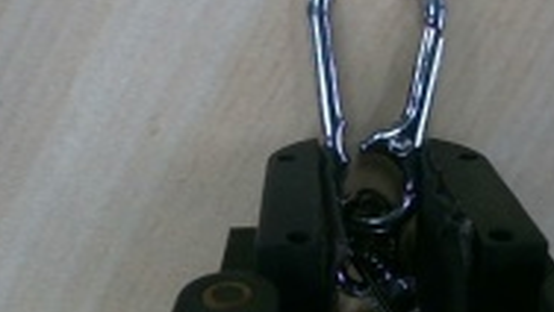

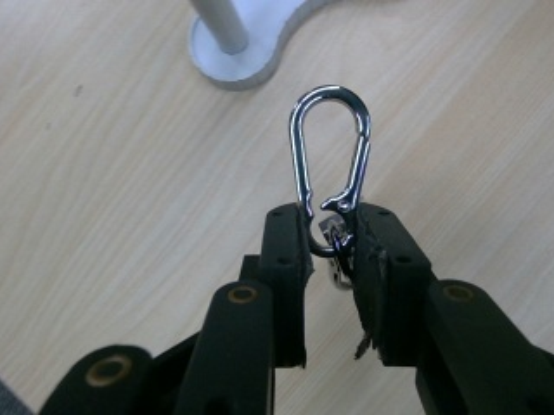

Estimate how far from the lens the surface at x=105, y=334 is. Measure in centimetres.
27cm, roughly.
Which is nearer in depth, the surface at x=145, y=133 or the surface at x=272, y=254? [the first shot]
The surface at x=272, y=254 is closer to the camera.
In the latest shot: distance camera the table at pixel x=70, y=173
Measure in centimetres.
It's roughly 27cm from the lens.
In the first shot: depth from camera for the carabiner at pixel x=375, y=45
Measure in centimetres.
About 11cm.
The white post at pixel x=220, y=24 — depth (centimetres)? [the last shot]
Around 21cm.
